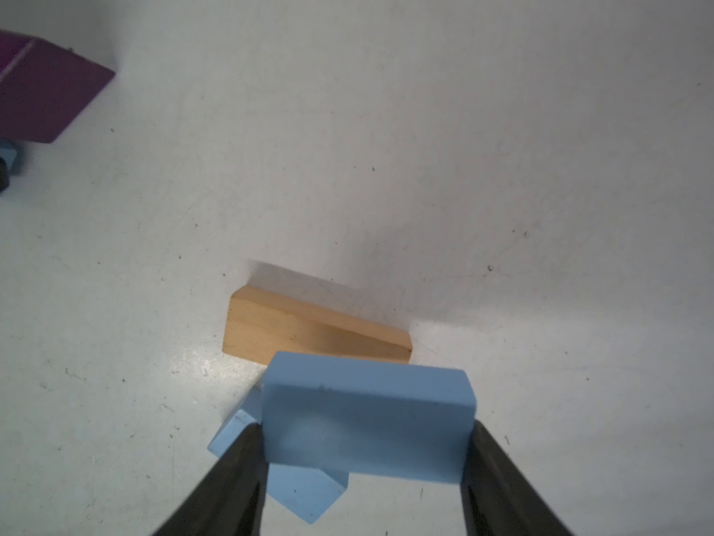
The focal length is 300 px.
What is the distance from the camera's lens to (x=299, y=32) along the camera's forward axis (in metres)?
0.110

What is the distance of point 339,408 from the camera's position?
0.087 meters

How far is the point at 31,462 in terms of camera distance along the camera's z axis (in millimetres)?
160

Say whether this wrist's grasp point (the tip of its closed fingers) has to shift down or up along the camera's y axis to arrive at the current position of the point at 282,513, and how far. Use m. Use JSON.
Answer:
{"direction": "down", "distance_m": 0.070}

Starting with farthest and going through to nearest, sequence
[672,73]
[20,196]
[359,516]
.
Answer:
1. [359,516]
2. [20,196]
3. [672,73]

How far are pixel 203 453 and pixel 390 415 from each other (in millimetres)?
119

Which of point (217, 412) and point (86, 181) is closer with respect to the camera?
point (86, 181)

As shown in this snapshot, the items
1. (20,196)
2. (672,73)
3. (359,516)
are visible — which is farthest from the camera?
(359,516)

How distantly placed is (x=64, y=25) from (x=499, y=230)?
0.587 feet

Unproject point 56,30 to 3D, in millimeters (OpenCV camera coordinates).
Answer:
(-110, -81, 114)

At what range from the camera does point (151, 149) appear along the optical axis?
12.0cm

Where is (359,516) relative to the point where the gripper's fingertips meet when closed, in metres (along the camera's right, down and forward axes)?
(-0.003, 0.071, 0.062)

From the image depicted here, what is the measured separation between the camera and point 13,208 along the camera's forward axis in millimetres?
129

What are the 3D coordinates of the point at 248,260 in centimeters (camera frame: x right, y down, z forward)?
(-4.6, -0.3, 12.9)

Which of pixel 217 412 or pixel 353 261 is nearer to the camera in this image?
pixel 353 261

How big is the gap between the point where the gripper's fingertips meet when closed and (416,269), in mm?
63

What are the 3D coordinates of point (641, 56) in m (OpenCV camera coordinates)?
(0.103, -0.071, 0.105)

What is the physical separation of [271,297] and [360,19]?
0.337 ft

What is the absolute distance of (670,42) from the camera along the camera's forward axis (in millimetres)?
103

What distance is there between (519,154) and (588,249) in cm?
4.7

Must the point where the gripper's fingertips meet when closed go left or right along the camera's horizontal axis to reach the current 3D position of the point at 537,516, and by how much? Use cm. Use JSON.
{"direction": "right", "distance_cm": 3.3}

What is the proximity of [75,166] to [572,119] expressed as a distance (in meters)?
0.195

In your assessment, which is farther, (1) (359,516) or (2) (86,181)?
(1) (359,516)

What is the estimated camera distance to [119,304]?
137 mm

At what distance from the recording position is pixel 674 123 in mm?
108

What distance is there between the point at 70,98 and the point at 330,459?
5.77 inches

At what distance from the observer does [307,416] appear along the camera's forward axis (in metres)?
0.088
